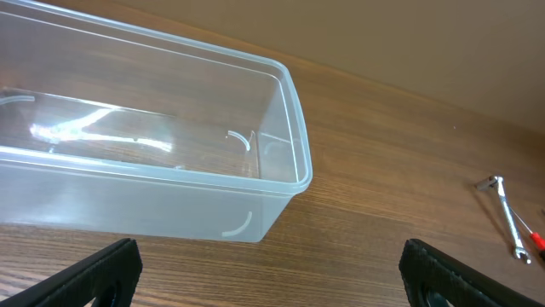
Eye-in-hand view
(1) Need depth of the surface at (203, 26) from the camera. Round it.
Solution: 0.56 m
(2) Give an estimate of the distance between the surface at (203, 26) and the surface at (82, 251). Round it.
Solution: 0.48 m
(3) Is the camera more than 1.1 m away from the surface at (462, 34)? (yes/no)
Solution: no
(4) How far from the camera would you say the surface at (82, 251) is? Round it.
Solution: 0.21 m
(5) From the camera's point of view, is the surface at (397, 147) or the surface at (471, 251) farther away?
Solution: the surface at (397, 147)
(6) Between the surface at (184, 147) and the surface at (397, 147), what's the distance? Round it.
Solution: 0.33 m
